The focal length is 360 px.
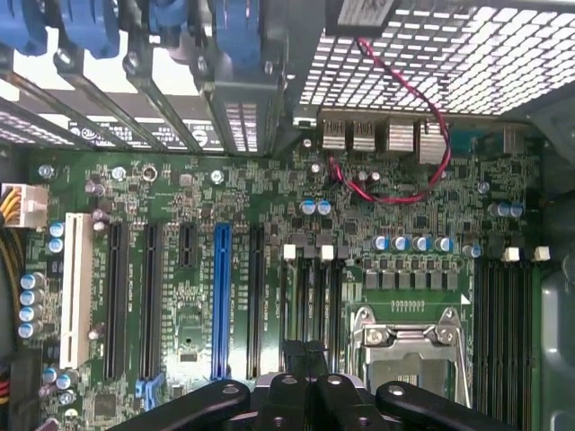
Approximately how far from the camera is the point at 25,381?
0.627 feet

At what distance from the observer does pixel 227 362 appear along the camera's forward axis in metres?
0.214

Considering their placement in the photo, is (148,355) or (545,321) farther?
(545,321)

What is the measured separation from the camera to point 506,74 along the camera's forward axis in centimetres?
14.3

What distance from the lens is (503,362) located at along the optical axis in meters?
0.226

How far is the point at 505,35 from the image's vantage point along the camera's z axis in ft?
0.375

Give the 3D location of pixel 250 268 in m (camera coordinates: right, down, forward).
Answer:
(-0.022, 0.030, 0.216)

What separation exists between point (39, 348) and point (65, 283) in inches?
1.85

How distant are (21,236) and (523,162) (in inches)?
12.52

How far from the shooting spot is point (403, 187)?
224 millimetres

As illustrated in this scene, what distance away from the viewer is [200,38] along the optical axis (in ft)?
0.350

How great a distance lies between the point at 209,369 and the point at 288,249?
3.52 inches

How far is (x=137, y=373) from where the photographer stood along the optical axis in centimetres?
21.1

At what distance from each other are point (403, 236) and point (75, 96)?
18.4cm

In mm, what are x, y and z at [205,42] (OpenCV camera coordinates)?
(-25, -54, 107)

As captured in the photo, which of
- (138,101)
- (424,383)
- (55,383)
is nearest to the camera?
(138,101)

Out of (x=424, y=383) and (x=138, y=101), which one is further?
(x=424, y=383)

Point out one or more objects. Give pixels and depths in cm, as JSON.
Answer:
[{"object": "CPU socket", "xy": [409, 351], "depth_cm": 21.6}]
